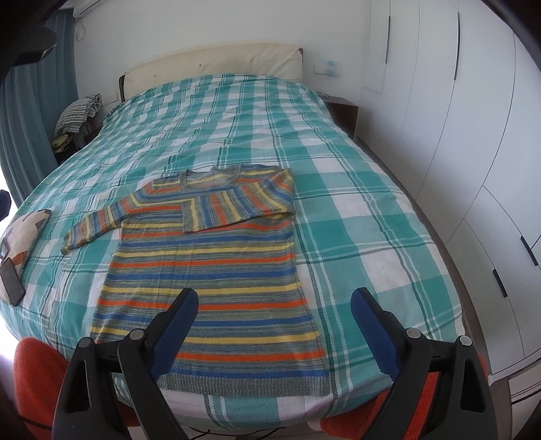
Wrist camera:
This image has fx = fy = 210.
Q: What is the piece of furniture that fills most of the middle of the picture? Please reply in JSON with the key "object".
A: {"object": "bed"}
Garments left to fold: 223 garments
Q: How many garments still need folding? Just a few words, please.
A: 223 garments
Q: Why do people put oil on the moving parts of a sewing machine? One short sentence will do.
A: Oil reduces friction so the parts move smoothly and wear out more slowly.
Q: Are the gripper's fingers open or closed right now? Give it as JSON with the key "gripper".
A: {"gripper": "open"}
Q: From the viewpoint of this shot, is pixel (279, 61) under 3000 mm away? (yes/no)
A: yes
Q: What is the depth value of the striped knitted sweater located at (210, 281)? Use a full sentence.
A: From the viewpoint of this photo, the striped knitted sweater located at (210, 281) is 318 mm away.
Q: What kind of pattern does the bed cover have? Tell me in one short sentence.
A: It has a checked pattern in green and white.
